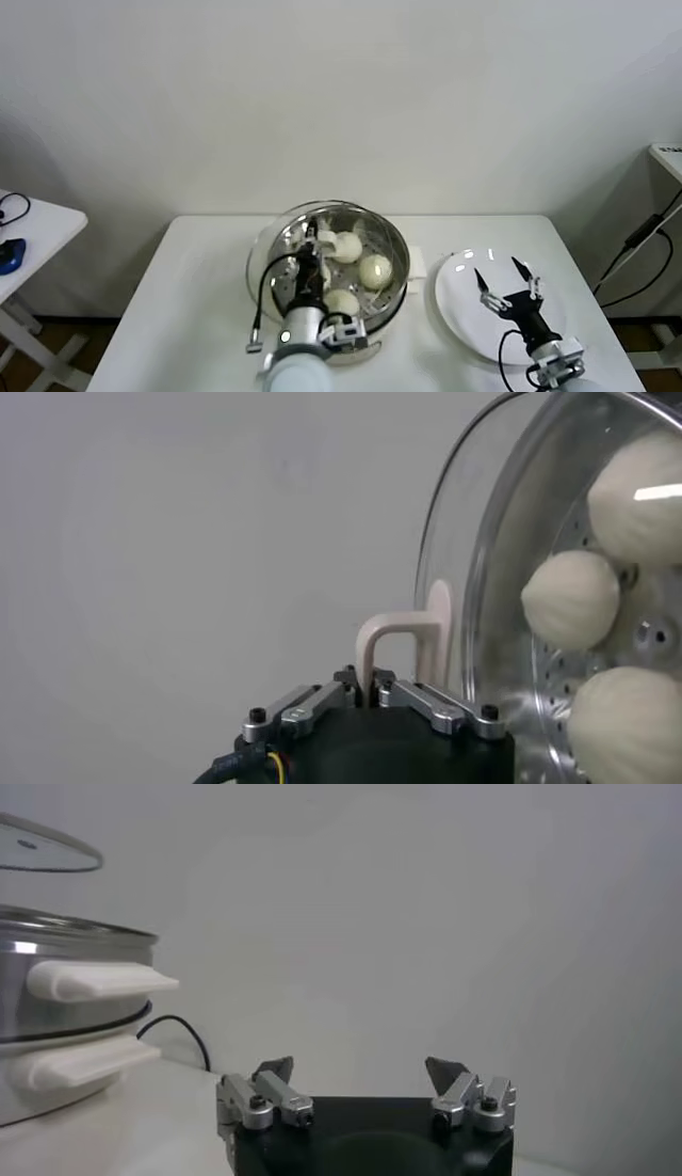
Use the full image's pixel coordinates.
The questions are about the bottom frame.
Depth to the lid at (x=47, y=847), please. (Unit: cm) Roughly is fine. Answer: 64 cm, roughly.
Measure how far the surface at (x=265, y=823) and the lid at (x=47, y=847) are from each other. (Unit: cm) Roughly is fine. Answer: Close to 43 cm.
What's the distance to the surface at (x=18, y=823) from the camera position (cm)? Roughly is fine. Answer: Depth: 65 cm.
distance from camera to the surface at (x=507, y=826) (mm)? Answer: That's 479 mm.
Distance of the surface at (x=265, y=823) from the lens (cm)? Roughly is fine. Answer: About 56 cm from the camera.
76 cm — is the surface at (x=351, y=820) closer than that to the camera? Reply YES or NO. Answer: YES
